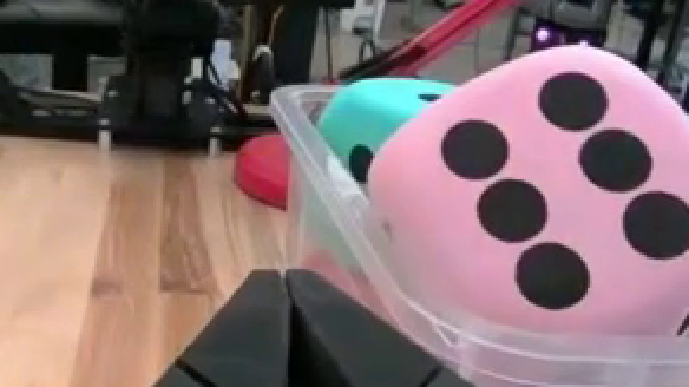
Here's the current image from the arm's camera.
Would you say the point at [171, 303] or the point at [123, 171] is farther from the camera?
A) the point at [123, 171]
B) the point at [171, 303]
A
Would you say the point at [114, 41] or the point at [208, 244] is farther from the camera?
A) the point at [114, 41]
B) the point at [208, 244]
A
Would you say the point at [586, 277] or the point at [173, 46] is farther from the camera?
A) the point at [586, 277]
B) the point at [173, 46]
B
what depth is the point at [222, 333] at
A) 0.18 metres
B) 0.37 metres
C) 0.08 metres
C
